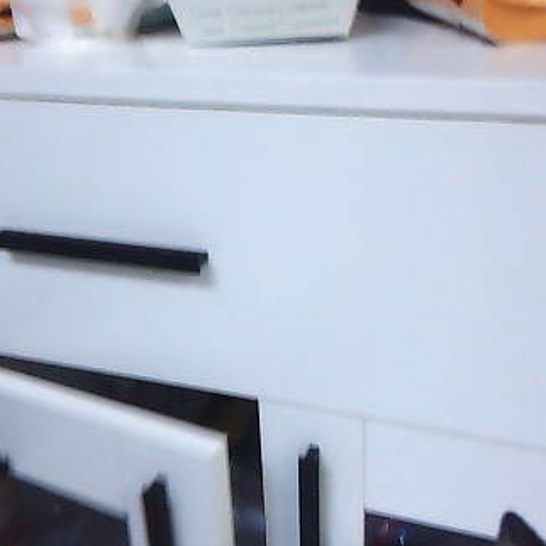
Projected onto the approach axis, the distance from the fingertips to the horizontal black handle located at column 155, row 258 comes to 31.7 centimetres.
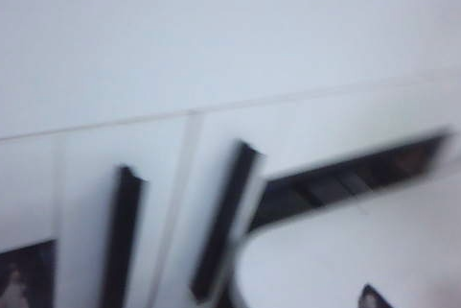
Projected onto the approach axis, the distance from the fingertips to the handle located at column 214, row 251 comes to 15.3 centimetres.
